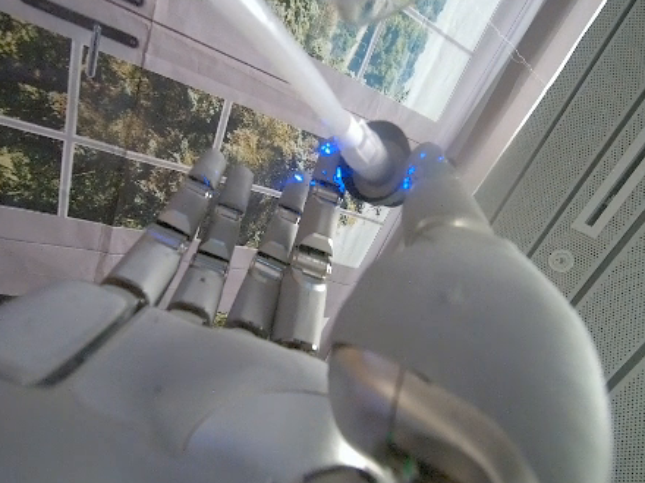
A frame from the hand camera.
(1) I'd like to know the distance between point [238, 400] and the nozzle collar seen at [376, 160]. Reply in plain English.
Solution: I'd say 9.6 cm.
(2) I'd like the distance from the camera to point [41, 24]. Reply in plain English.
Solution: It's roughly 36.7 cm from the lens.
(3) How far off is the nozzle collar seen at [376, 160] from whoever took this picture? Reply in plain English.
Solution: I'd estimate 13.0 cm.
(4) Distance from point [24, 189] to point [469, 24]? Reply in plain English.
Solution: They're about 74.9 cm apart.
(5) I'm trying to figure out if point [216, 114] or point [428, 113] is closer to the camera. Which? Reply in plain English.
Solution: The nearer one is point [216, 114].
